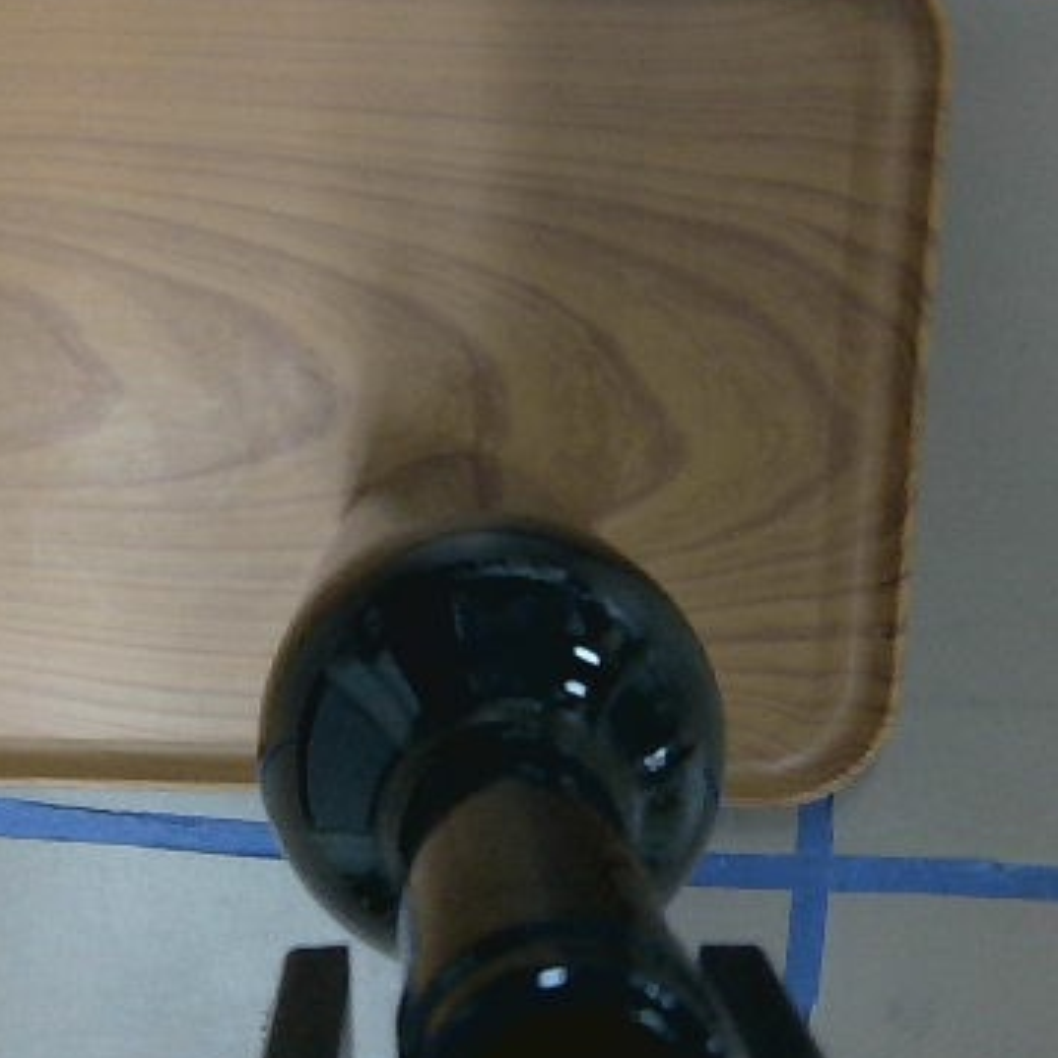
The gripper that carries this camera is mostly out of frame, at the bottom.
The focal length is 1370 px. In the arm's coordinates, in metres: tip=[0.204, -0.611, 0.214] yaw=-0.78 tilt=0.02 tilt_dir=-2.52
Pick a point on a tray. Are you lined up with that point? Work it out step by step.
Tray: at (128, 229)
Where the gripper would land: (521, 1026)
Offset right in the picture ≈ -0.086 m
Offset up in the picture ≈ 0.112 m
Picture right, in the arm's axes = (cos(yaw), sin(yaw)) = (cos(-0.78), sin(-0.78)) = (0.711, -0.703)
Picture up, in the arm's axes = (-sin(yaw), cos(yaw)) = (0.703, 0.711)
Move = offset right × picture right + offset up × picture up = -0.086 × (0.711, -0.703) + 0.112 × (0.703, 0.711) = (0.018, 0.140) m
Target = tip + move = (0.204, -0.611) + (0.018, 0.140) = (0.222, -0.471) m
Distance to move = √(0.018² + 0.140²) = 0.141 m
Lined up (within 0.02 m)? 0.141 ≥ 0.02, so no
